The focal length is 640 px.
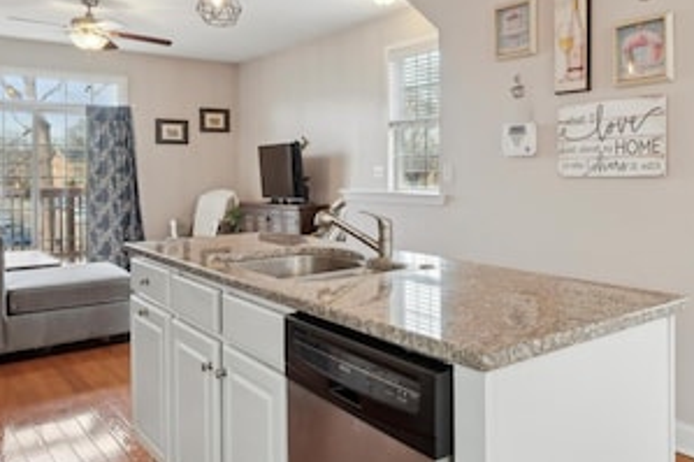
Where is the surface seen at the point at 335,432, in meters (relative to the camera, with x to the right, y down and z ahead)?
(-0.01, 0.42, 1.42)

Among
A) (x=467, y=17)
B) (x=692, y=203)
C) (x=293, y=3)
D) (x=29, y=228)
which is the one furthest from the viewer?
(x=29, y=228)

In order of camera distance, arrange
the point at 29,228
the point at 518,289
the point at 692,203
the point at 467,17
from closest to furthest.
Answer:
the point at 518,289 → the point at 692,203 → the point at 467,17 → the point at 29,228

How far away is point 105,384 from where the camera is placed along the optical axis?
158 inches

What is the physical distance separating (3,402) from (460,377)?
338 centimetres

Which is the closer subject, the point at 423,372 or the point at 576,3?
the point at 423,372

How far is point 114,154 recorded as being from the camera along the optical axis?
758 centimetres

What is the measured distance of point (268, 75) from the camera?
24.9 feet

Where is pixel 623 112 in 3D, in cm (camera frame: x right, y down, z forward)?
(118, -50, 254)

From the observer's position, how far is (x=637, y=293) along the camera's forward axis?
1431 mm

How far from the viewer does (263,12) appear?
5586mm

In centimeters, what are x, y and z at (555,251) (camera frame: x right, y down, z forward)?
(101, 10, 297)

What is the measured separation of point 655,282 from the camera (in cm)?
251

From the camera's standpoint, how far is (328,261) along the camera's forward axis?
2.46m

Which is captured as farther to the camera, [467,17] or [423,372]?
[467,17]

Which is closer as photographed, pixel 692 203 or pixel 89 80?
pixel 692 203

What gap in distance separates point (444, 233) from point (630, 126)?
1.44 m

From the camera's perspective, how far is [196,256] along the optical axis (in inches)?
93.2

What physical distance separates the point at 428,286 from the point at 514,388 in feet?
1.91

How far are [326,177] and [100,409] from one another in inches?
135

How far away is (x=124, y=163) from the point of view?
7.62 metres

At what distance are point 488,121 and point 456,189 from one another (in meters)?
0.47

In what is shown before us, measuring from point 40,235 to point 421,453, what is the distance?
7.12m
